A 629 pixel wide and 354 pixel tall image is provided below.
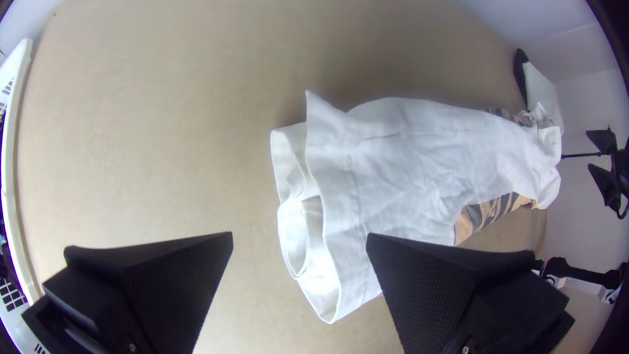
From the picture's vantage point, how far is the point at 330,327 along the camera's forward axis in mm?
182

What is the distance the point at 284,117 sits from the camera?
0.570 feet

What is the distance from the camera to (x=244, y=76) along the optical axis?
165 mm

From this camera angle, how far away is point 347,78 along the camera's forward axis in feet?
0.619

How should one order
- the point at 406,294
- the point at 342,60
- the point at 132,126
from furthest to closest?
1. the point at 342,60
2. the point at 132,126
3. the point at 406,294

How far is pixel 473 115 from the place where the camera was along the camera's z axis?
20.0 centimetres

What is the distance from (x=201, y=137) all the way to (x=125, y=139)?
0.068 metres

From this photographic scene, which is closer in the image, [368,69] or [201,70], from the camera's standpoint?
[201,70]

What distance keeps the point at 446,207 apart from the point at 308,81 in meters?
0.169

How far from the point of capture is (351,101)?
18.9 cm

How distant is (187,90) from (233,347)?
225mm

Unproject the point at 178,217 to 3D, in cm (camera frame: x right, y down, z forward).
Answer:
(-9.1, 2.7, 15.2)

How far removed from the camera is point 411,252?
68 millimetres

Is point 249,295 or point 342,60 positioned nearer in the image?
point 249,295

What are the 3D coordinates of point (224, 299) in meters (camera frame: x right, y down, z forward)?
(-0.061, 0.096, 0.159)

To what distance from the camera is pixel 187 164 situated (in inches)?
6.07

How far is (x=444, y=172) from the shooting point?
0.598ft

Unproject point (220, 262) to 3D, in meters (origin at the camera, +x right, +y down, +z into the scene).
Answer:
(-0.036, 0.037, 0.094)

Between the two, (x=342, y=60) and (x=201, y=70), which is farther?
(x=342, y=60)

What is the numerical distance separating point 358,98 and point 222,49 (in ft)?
0.418

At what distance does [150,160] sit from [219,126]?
61 millimetres

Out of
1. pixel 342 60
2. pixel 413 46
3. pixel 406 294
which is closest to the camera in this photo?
pixel 406 294

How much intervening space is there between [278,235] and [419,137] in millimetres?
141
